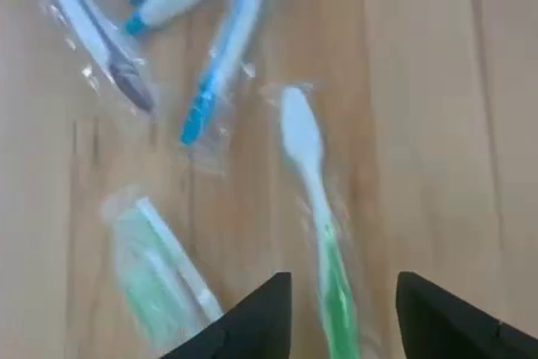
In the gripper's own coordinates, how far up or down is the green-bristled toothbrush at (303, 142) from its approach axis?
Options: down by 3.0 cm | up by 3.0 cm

up by 3.0 cm

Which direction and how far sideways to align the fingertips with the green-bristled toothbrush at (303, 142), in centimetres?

Left by 1.5 cm

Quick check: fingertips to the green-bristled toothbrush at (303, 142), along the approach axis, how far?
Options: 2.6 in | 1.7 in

2.6 in

